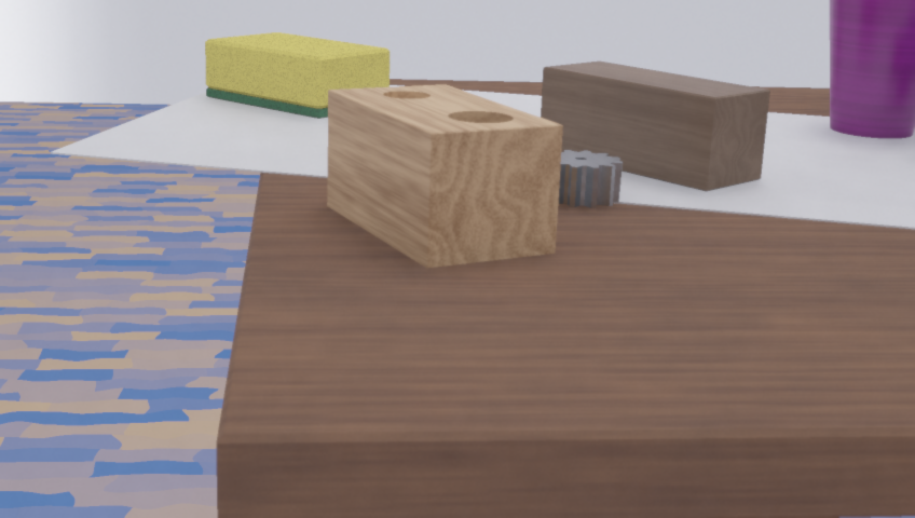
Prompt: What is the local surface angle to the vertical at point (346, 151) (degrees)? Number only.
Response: 0

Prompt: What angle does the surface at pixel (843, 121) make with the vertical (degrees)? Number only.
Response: 7

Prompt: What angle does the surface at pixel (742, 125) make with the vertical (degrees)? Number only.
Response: 0

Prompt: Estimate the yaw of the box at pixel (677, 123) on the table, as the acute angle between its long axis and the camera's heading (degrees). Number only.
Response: 44

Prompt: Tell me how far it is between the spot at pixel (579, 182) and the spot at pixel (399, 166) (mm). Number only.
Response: 118

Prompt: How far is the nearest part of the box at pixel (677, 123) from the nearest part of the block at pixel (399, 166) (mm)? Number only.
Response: 113

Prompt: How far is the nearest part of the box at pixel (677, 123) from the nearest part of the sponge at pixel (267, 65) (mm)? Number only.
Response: 148

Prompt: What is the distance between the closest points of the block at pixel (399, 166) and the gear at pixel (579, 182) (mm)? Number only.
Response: 40

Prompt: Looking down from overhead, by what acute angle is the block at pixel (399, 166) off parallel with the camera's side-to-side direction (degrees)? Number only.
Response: 62

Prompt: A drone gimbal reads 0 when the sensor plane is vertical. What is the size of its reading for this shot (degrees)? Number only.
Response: 17

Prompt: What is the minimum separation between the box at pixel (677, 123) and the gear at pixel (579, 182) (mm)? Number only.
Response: 43

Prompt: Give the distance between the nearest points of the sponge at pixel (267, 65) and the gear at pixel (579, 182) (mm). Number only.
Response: 210

